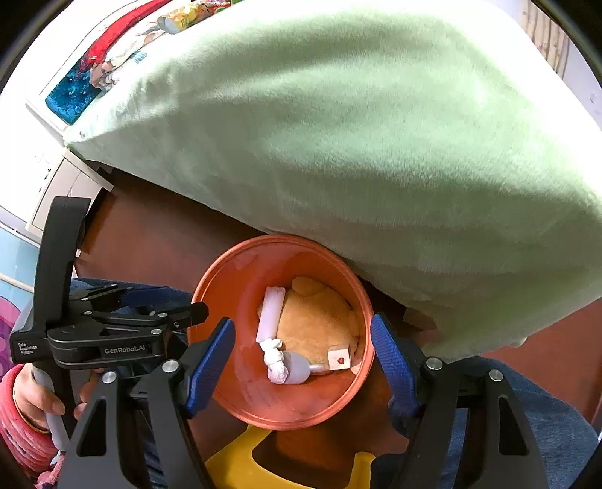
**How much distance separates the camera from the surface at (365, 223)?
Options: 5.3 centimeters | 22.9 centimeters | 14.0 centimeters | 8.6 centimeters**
14.0 centimeters

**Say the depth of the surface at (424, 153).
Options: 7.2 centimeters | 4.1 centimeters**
7.2 centimeters

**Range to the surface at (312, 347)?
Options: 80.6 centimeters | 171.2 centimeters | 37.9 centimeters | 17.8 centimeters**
37.9 centimeters

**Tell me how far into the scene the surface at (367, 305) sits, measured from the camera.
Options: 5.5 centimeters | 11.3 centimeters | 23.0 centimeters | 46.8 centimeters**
23.0 centimeters

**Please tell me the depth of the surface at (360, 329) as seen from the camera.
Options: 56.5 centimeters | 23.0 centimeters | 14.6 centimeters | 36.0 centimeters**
36.0 centimeters

